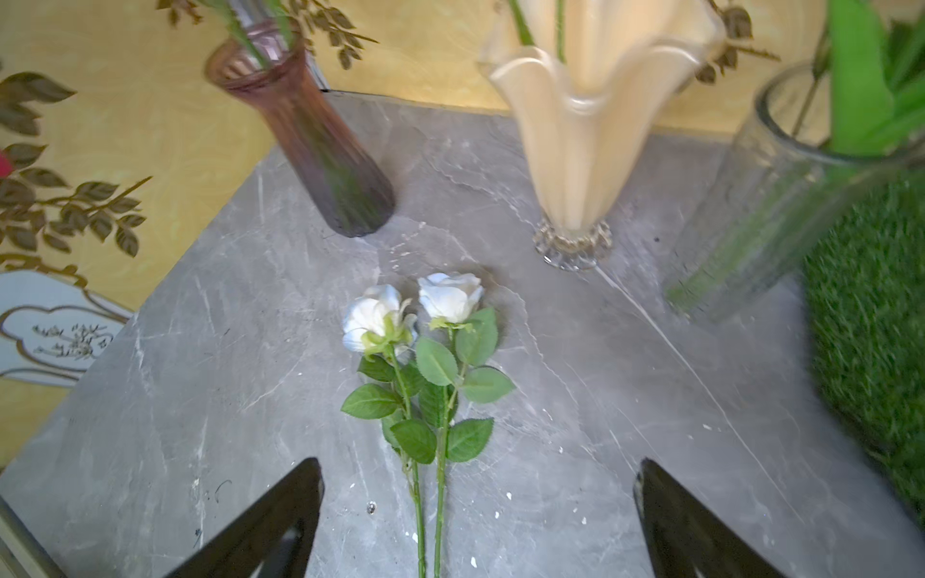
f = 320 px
Find the gripper displacement, left-right and up-down in the camera view, that aligns it with the purple-brown vase. Answer in cm. Return JSON. Use signs: + is right and down. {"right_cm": -15.5, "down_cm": -1.6}
In a straight line, how far is the green leaf seen at (470,434) from the fingertips? Answer in cm. Return JSON. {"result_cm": 23.7}
so is the bloom seen at (451,295) left of the tool tip or what
Return JSON. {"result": true}
